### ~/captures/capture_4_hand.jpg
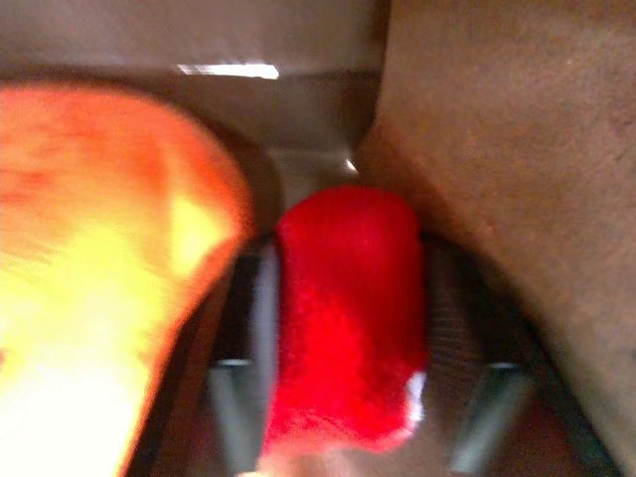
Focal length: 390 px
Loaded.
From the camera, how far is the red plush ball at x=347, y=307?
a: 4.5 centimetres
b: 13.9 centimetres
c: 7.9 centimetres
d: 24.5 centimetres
c
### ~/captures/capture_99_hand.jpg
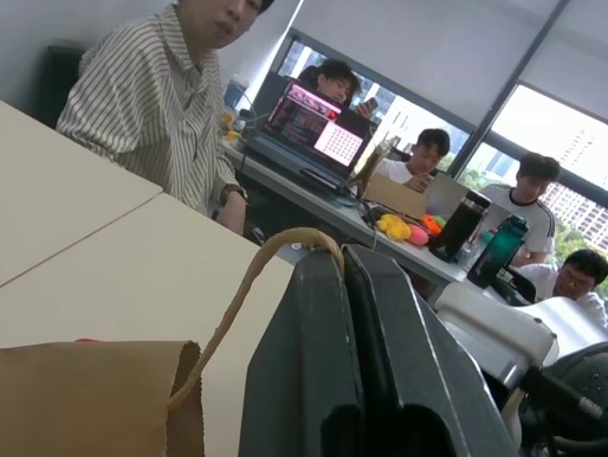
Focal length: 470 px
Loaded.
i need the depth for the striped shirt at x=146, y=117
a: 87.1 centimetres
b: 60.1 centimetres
a
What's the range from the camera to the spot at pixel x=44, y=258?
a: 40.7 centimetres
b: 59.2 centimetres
a
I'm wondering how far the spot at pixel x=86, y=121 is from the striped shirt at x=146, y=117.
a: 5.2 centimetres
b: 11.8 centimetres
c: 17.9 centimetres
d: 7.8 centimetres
b
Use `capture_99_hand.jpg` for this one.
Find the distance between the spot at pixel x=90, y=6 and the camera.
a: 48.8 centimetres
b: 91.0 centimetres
b
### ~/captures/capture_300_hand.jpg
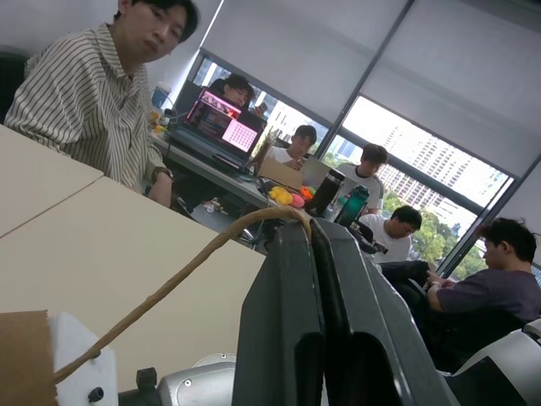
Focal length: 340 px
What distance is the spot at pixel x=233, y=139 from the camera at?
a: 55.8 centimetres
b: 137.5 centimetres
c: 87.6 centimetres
b
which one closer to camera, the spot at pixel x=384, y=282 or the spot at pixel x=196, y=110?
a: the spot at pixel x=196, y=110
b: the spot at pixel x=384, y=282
b
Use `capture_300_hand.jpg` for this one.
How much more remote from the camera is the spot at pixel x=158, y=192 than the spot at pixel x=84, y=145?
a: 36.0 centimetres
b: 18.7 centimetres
b
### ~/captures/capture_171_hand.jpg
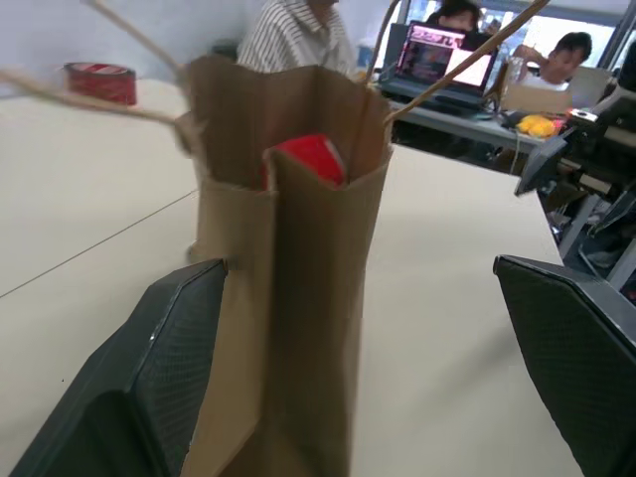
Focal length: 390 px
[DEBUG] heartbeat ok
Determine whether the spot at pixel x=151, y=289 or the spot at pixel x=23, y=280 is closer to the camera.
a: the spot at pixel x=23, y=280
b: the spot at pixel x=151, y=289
b
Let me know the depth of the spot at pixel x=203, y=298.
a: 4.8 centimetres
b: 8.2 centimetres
b
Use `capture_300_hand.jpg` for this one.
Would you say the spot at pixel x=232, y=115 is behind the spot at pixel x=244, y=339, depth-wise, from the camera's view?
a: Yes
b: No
a
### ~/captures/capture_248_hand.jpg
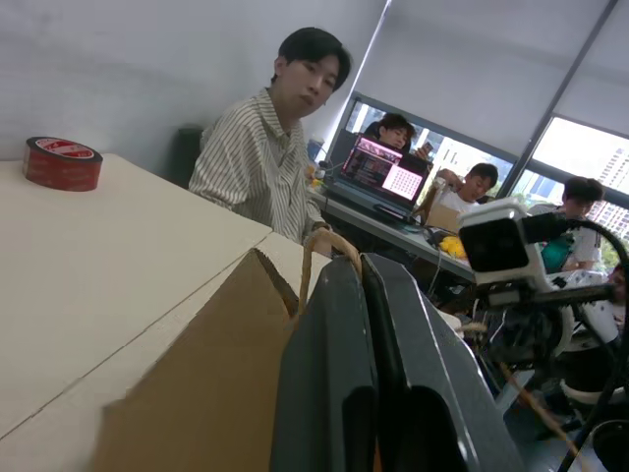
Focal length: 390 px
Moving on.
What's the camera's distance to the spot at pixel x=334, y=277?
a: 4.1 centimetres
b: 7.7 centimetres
b
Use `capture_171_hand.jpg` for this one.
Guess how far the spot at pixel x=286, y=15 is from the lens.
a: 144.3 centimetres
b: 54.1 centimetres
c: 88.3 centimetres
c
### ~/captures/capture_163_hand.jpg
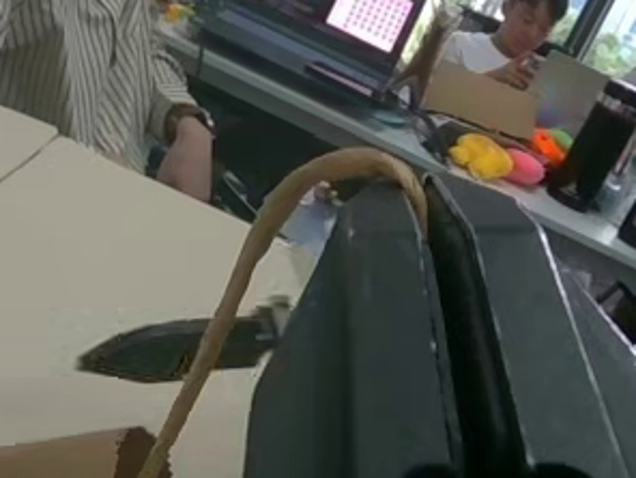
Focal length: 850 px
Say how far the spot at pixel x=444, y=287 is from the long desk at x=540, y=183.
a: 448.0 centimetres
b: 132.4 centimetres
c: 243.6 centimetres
b
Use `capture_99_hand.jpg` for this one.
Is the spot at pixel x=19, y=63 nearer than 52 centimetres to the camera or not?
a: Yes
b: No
b
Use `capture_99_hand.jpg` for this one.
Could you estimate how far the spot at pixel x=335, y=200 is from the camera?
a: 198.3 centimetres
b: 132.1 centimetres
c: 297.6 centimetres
b
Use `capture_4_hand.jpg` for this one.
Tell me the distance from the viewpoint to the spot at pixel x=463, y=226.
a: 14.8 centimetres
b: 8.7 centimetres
b
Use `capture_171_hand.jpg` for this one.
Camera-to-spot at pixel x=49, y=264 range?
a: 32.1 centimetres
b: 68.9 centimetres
a
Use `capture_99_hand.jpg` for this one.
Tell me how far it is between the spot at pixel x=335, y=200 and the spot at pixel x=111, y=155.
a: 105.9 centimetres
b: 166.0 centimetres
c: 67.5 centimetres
c
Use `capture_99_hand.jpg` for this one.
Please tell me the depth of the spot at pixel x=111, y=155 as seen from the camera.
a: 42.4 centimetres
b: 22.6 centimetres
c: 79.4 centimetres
c
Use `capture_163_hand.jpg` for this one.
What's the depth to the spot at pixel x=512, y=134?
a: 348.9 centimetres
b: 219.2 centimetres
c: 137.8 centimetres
c
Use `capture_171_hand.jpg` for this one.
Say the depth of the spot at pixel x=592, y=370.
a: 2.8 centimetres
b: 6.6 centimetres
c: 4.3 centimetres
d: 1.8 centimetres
b
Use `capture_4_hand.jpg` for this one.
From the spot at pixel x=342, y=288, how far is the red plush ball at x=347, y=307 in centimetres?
0.4 centimetres
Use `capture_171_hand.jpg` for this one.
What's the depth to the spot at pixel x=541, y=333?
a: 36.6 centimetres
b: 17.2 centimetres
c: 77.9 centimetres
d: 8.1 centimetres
d
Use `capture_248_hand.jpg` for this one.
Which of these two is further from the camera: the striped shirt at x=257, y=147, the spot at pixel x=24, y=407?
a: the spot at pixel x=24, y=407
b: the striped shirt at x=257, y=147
b
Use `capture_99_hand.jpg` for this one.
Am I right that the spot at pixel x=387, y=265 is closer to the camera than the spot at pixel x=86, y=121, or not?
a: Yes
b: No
a
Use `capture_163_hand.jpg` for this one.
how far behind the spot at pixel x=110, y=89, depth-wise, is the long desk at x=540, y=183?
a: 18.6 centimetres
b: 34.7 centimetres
b
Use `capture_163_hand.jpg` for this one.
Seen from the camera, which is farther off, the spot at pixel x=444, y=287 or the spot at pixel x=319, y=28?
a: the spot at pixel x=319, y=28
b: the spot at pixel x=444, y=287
a
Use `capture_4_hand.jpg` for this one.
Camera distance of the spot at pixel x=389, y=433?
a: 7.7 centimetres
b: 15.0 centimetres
a
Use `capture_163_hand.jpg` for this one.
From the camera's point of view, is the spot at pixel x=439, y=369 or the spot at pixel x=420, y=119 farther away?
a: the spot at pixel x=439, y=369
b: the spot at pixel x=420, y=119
b
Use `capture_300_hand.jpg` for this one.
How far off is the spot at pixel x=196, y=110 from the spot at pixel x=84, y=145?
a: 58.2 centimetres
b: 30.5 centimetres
a
